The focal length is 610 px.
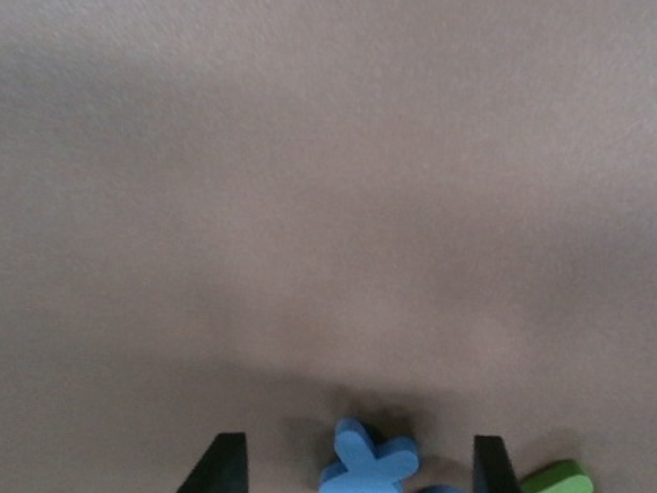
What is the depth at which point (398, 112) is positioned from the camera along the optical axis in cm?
15.3

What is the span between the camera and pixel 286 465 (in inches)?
6.96

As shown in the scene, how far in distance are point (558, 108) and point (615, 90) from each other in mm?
15

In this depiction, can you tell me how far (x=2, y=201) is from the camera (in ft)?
0.550

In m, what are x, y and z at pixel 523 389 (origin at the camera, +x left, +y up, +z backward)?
(-0.054, -0.040, -0.165)

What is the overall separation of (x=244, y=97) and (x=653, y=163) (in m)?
0.106

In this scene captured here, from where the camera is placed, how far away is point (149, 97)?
15.8 cm

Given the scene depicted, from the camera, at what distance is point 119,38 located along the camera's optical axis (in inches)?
6.14

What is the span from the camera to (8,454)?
0.601ft

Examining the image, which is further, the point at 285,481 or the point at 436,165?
the point at 285,481

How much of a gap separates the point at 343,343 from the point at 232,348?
3.0 centimetres

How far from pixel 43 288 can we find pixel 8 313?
12 mm

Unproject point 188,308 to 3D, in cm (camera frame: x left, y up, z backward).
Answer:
(3.7, -1.7, -16.9)

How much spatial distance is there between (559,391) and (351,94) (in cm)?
9.9

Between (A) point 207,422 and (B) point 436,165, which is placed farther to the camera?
(A) point 207,422

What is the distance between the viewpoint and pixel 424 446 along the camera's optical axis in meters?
0.172

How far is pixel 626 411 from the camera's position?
0.164 m

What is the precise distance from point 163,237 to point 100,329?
3.2 centimetres

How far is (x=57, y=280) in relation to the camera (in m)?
0.171

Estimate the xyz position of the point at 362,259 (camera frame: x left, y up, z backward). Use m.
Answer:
(-0.009, -0.004, -0.162)
